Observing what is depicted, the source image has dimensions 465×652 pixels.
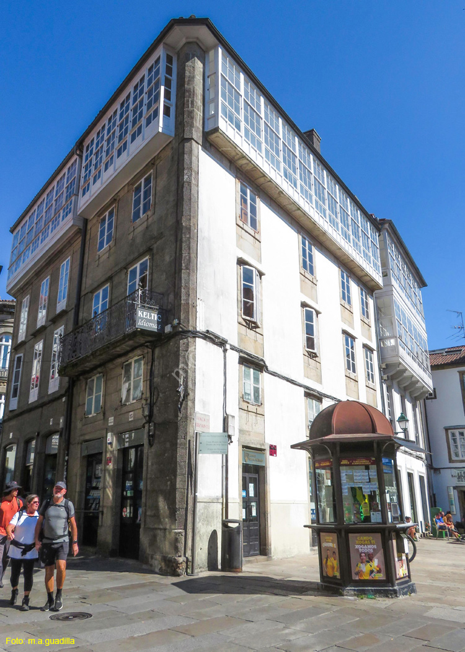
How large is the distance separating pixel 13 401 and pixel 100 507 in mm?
10709

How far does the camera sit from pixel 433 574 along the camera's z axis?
1195 centimetres

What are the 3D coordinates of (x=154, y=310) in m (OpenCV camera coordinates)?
(-2.00, -0.41, 13.68)

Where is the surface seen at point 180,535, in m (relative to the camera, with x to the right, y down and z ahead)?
(-1.15, 4.60, 11.67)

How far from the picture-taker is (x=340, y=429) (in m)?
9.42

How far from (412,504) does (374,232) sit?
14142 millimetres

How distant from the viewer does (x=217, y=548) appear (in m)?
12.4

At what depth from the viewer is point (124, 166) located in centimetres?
1692

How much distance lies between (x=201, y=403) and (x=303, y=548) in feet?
21.5

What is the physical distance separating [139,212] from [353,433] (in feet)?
34.3

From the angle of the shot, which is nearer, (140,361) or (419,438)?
(140,361)

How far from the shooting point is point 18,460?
21.9m

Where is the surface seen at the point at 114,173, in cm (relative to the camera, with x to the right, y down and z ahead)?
(-388, -500, 1748)

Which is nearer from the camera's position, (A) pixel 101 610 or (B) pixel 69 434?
(A) pixel 101 610

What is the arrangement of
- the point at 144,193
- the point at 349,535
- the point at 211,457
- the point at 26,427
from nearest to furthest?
the point at 349,535
the point at 211,457
the point at 144,193
the point at 26,427

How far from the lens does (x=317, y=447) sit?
9844mm

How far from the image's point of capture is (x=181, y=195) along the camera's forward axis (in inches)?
573

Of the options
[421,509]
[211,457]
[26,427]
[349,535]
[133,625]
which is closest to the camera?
[133,625]

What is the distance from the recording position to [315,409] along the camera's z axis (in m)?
18.8

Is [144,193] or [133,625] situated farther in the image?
[144,193]

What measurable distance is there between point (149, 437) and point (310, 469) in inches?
274

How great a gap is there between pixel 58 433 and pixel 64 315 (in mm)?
4483

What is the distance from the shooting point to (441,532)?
82.5 feet
